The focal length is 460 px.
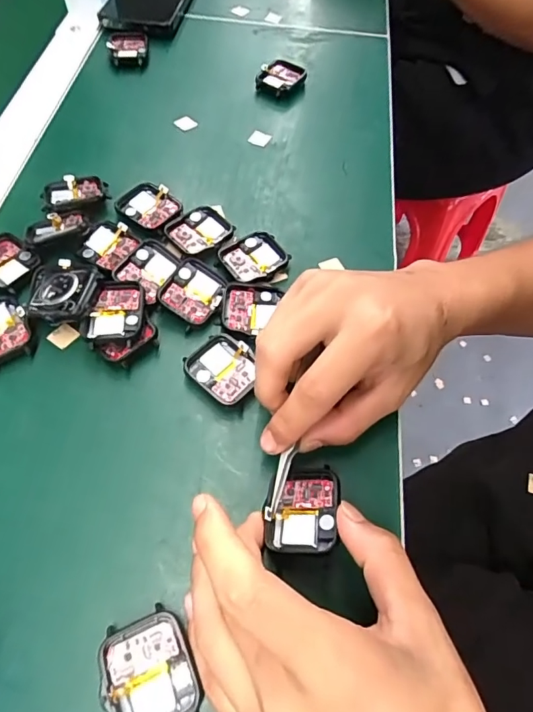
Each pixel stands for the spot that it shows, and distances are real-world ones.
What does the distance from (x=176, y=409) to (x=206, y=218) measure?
0.486ft

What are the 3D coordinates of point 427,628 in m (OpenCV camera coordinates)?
(0.066, 0.110, 0.189)

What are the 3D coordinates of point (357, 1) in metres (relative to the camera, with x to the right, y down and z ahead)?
(0.105, -0.411, 0.537)

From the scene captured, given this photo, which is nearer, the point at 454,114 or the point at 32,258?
the point at 32,258

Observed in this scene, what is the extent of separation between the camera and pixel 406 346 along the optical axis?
0.760ft

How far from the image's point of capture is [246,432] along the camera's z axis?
0.271 metres

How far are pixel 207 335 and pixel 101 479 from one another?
0.104 meters

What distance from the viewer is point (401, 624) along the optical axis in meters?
0.186

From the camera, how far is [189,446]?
0.264 metres

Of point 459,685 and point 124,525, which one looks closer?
point 459,685

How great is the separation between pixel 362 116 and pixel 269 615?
42.9 cm

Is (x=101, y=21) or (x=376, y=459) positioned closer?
(x=376, y=459)

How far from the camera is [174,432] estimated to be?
0.880ft

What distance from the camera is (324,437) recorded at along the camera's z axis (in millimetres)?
247

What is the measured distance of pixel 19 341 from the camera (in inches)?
11.14

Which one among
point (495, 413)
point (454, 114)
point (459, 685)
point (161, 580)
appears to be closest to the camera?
point (459, 685)

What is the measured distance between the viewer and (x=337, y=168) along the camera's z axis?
15.29 inches

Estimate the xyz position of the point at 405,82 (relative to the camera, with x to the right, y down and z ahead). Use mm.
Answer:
(210, -413, 700)

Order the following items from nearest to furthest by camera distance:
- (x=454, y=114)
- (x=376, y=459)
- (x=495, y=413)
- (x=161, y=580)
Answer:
(x=161, y=580)
(x=376, y=459)
(x=454, y=114)
(x=495, y=413)

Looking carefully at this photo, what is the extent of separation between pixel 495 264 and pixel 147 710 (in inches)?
13.02

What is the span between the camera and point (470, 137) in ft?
2.413

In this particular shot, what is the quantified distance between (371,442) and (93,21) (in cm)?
49.7

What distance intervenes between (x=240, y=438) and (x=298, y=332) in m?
0.078
